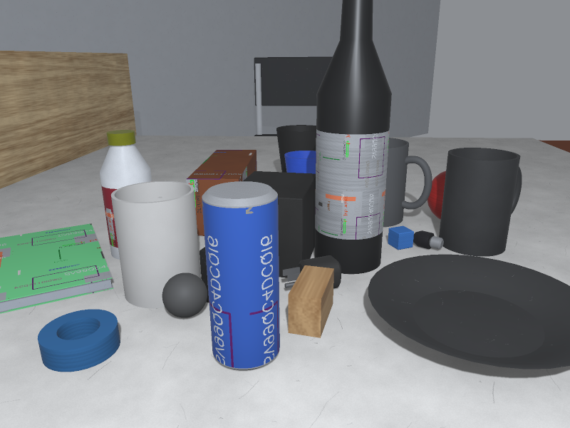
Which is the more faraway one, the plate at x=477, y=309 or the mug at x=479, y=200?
mug
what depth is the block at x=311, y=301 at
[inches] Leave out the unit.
14.6
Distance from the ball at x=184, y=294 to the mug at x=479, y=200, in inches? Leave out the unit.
13.3
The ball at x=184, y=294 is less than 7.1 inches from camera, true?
no
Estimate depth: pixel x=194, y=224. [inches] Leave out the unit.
17.1
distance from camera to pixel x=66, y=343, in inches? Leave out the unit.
13.5
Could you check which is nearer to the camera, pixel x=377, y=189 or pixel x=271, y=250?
pixel x=271, y=250
